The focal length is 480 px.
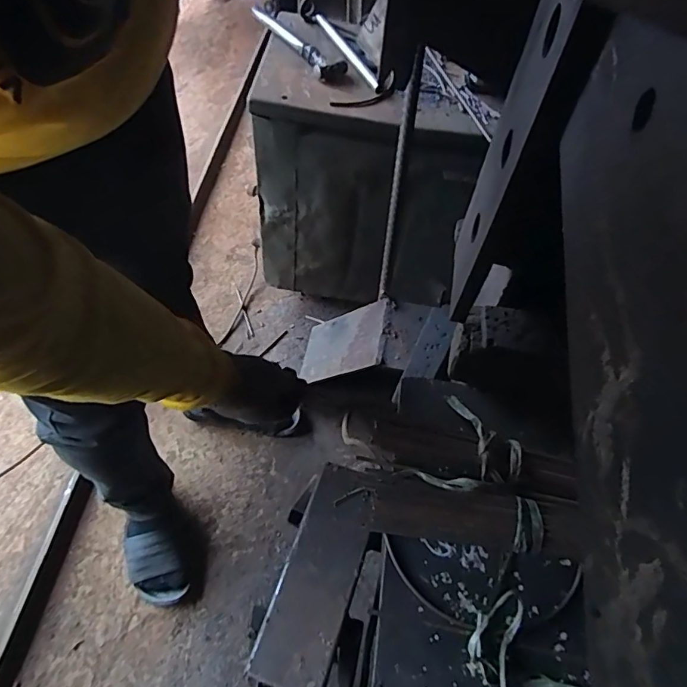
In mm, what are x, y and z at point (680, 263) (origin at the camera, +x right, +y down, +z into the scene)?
(113, -27, 160)

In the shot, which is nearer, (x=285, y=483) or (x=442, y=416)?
(x=442, y=416)

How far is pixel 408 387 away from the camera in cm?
65.6

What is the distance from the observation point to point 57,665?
31.54 inches

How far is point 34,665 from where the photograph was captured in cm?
79.7

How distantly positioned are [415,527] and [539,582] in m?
0.15

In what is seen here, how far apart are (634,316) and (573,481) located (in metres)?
0.45

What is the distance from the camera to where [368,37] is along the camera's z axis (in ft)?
2.00

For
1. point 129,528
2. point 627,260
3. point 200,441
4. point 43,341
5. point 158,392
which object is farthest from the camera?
point 200,441

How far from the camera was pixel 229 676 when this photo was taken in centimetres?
80.6

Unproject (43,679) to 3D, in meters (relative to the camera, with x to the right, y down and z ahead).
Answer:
(-0.496, 0.556, 0.788)

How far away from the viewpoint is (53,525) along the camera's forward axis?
901 mm

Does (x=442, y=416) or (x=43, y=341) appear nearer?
(x=43, y=341)

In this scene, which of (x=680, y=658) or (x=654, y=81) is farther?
(x=654, y=81)

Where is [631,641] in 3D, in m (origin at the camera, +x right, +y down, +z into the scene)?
(0.093, 0.096, 0.154)

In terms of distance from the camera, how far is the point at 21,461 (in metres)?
1.00

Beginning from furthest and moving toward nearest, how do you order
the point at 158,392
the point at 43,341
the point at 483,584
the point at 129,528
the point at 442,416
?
the point at 129,528 → the point at 442,416 → the point at 483,584 → the point at 158,392 → the point at 43,341

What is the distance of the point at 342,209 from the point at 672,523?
87.5cm

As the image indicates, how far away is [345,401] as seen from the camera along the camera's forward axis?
3.460 feet

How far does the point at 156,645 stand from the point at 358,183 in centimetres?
89.4

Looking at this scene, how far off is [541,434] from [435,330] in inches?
12.26

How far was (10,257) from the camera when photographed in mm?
236

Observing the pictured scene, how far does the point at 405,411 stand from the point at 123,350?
386 mm
